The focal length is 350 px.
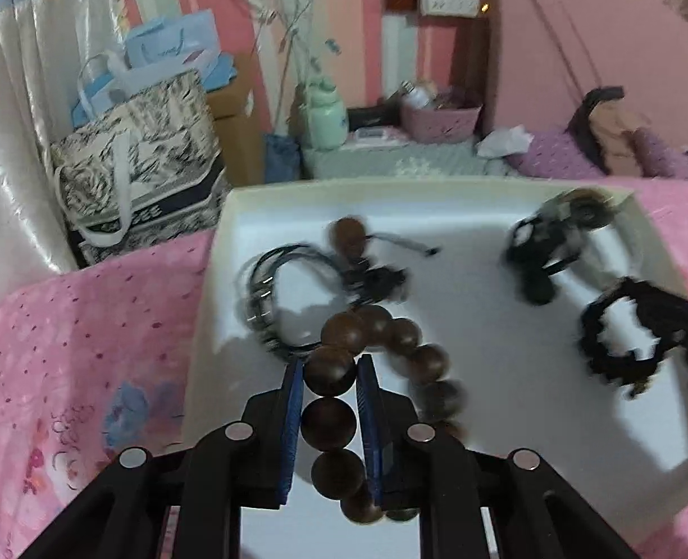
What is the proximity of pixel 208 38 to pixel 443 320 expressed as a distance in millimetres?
712

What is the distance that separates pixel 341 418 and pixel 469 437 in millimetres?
87

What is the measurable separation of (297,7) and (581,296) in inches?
29.44

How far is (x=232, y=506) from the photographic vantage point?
0.174 feet

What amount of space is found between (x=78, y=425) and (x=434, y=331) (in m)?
0.221

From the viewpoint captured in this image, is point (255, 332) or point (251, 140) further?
point (251, 140)

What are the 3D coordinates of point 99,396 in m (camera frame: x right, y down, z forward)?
(-0.145, 0.070, 0.162)

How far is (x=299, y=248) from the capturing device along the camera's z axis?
0.669 ft

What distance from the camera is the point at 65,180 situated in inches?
13.13

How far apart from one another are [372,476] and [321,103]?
2.517ft

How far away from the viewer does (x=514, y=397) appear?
16.6 cm

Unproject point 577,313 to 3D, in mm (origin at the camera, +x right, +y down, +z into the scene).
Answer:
(155, 22, 192)

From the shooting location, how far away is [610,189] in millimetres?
217

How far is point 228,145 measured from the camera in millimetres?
543

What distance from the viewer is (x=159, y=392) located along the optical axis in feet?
0.520

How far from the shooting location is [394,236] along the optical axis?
8.95 inches

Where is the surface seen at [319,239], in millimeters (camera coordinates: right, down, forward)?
(-16, -26, 227)

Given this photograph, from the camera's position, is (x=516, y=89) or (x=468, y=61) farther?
(x=468, y=61)

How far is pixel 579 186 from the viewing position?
20.8 centimetres

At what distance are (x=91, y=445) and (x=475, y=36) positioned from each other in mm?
974

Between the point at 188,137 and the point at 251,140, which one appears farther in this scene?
the point at 251,140

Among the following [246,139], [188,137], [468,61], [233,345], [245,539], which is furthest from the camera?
[468,61]

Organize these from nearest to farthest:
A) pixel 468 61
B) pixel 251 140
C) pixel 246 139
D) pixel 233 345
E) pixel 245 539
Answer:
pixel 245 539, pixel 233 345, pixel 246 139, pixel 251 140, pixel 468 61
